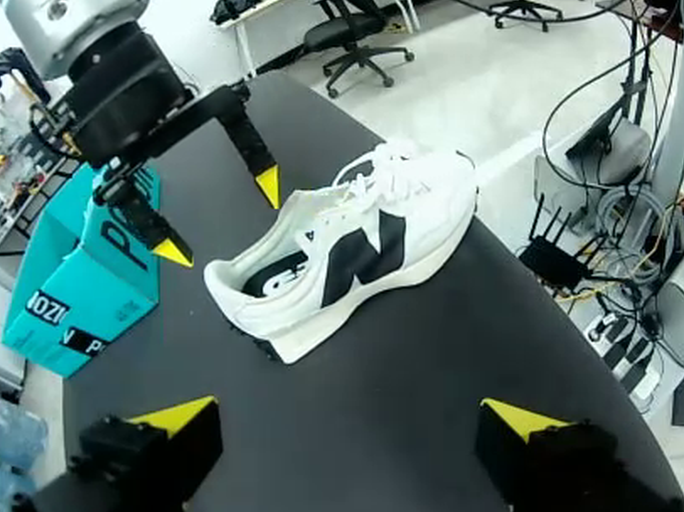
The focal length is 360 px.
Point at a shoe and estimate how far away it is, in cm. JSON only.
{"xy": [352, 240], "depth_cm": 30.2}
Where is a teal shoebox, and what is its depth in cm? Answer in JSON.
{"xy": [86, 285], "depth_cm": 39.7}
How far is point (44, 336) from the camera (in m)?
0.408
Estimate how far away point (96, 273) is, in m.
0.393
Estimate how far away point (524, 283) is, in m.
0.305
